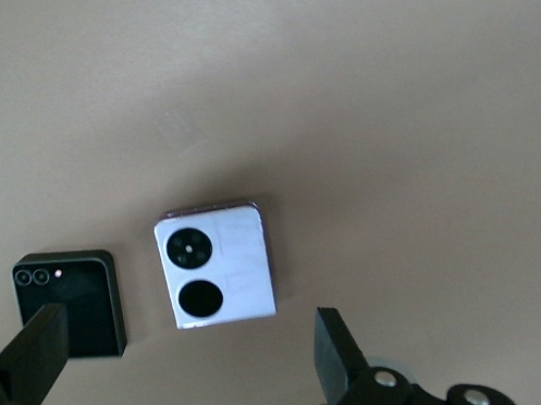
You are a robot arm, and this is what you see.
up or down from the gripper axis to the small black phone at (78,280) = down
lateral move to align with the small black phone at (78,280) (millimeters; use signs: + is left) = 91
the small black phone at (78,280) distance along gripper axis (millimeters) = 136
